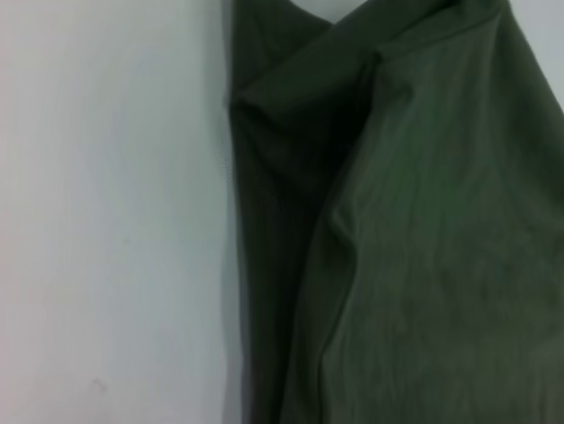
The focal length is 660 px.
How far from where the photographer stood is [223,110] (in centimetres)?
26.8

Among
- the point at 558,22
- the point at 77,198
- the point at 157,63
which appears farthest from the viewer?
the point at 558,22

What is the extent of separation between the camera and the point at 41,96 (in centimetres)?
21.5

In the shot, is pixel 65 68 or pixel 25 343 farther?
pixel 65 68

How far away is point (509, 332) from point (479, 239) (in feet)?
0.17

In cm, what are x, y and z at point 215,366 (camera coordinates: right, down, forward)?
(-2.3, 5.3, 22.7)

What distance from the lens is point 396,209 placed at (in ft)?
1.00

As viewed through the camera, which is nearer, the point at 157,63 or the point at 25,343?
the point at 25,343

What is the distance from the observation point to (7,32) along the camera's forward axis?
21.4 centimetres

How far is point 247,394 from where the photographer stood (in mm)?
233

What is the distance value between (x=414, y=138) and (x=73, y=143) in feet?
0.46

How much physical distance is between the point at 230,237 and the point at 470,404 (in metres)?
0.15

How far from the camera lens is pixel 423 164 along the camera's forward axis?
0.30 meters

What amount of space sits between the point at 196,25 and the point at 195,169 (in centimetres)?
6.6

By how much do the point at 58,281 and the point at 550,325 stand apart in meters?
0.29

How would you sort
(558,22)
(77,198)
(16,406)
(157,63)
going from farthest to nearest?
(558,22) → (157,63) → (77,198) → (16,406)

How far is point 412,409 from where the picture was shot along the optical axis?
0.921 ft

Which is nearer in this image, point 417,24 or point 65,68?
point 65,68

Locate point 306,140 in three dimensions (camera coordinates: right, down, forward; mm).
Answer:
(10, -30, 276)

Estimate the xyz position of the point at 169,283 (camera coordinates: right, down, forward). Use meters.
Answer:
(-0.038, 0.024, 0.225)

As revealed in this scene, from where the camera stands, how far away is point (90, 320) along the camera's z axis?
7.96 inches

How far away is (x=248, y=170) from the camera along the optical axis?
261 mm

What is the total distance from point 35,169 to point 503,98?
218 mm
